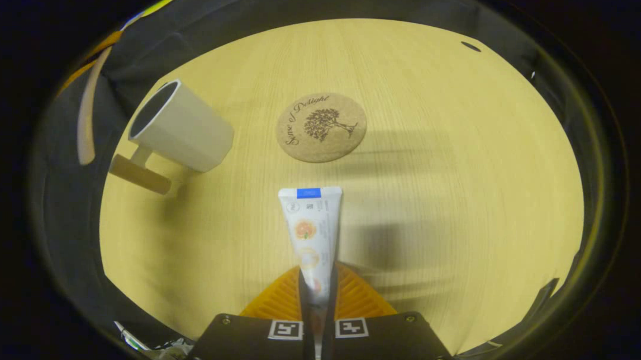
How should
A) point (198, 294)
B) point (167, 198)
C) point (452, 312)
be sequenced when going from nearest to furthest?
1. point (452, 312)
2. point (198, 294)
3. point (167, 198)

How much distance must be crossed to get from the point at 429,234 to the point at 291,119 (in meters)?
0.191

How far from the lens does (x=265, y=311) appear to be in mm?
76

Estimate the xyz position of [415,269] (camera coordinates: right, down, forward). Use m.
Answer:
(0.083, 0.086, 0.133)

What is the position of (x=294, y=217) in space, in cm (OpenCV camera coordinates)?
(-1.9, 3.2, 13.9)

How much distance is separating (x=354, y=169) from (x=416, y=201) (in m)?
0.065

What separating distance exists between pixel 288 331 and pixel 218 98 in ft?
1.109

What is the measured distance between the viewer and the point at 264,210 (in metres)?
0.176

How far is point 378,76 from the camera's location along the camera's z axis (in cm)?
21.0

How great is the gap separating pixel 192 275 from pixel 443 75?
45.5 centimetres

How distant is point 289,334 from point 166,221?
249 mm

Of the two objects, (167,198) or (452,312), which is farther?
(167,198)

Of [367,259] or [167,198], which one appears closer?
[367,259]

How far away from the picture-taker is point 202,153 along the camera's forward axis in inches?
6.89

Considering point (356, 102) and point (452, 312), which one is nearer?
point (452, 312)

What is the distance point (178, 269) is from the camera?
0.171 metres

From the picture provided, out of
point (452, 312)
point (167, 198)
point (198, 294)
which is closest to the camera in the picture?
point (452, 312)

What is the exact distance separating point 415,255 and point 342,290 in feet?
0.257

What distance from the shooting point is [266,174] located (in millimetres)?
188

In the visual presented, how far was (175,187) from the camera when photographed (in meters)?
0.212

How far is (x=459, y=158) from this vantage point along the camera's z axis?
15.6cm

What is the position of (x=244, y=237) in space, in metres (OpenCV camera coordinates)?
(-0.076, 0.063, 0.171)

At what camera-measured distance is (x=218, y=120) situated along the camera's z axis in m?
0.183
